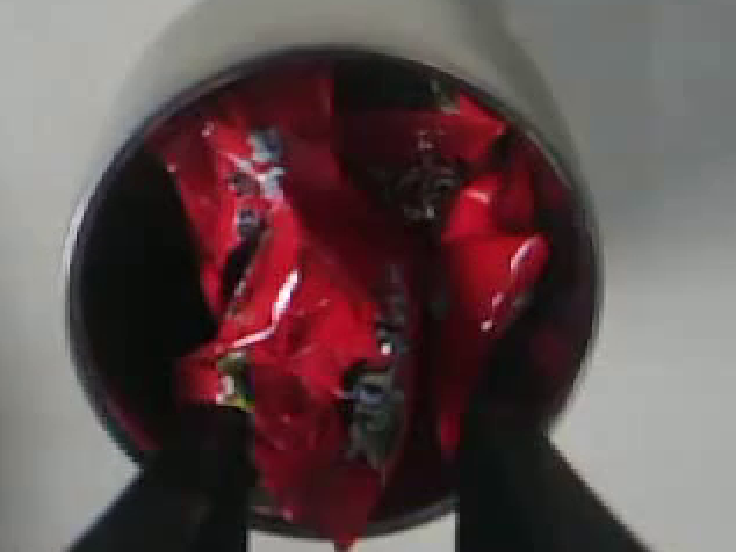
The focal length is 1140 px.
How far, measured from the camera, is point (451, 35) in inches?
6.00

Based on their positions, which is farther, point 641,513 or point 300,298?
point 641,513

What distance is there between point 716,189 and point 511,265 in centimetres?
8.9

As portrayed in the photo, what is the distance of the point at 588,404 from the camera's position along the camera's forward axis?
0.24m

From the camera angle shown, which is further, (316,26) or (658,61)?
(658,61)

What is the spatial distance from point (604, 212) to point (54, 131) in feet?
0.35

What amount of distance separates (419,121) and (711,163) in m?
0.08

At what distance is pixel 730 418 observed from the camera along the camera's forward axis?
240 mm

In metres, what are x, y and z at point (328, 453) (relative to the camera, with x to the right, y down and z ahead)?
(-0.005, 0.022, 0.145)

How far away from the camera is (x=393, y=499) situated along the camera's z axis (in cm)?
15.5

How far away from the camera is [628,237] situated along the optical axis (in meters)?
0.22

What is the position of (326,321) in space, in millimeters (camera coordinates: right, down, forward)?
(-5, 5, 141)

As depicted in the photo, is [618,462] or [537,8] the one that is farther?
[618,462]

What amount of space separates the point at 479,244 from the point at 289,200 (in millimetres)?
27

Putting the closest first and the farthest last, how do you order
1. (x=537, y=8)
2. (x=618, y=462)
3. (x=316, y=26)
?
(x=316, y=26) → (x=537, y=8) → (x=618, y=462)

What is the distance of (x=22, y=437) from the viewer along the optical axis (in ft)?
0.78

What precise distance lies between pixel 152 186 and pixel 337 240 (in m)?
0.02

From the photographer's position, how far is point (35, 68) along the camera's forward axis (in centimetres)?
20.7

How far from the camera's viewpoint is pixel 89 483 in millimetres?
241

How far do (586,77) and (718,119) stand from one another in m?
0.03

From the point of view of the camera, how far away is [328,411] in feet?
0.47

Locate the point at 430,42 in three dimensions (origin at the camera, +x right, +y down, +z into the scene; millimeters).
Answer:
(8, -29, 142)

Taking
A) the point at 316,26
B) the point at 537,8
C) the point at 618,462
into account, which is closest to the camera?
the point at 316,26
